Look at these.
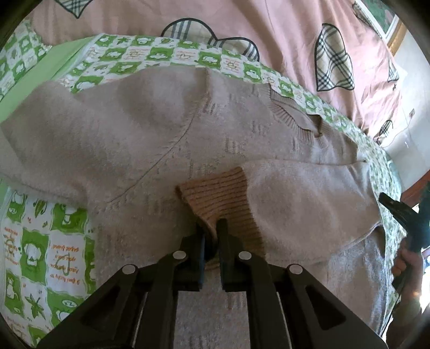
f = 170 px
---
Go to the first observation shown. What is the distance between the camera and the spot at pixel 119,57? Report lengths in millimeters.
175 millimeters

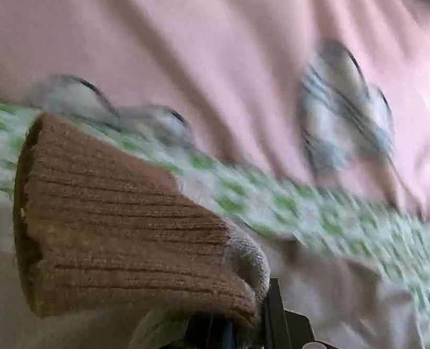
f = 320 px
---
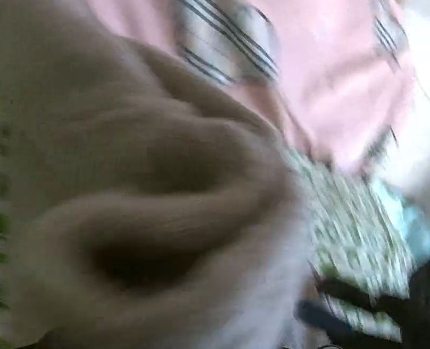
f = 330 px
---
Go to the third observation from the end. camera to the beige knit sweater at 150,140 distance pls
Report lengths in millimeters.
142 millimeters

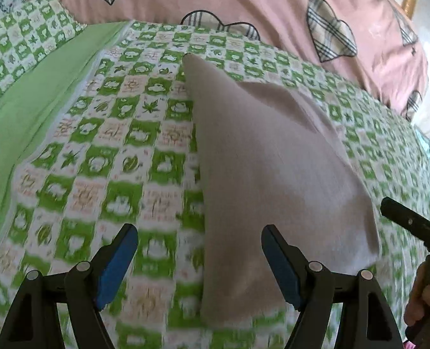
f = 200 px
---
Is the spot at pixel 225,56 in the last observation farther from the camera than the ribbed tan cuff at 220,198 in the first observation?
yep

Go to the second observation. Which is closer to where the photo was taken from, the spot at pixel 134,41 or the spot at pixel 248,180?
the spot at pixel 134,41

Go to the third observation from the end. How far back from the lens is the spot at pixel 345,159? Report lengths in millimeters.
453 millimeters

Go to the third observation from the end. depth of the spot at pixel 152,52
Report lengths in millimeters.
308 millimeters

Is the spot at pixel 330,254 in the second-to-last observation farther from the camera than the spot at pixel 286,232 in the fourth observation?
yep

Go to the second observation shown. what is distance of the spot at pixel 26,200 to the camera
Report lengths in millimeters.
66 millimeters

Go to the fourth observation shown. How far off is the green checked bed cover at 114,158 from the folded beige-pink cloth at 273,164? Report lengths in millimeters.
172 millimeters

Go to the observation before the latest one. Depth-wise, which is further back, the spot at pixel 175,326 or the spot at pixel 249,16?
the spot at pixel 249,16

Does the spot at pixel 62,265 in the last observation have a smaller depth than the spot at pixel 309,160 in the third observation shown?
yep

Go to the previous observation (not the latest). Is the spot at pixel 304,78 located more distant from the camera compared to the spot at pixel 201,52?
yep

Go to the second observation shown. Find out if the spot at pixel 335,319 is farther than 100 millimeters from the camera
yep

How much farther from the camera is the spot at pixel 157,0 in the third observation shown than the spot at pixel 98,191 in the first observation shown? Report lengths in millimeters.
245 millimeters

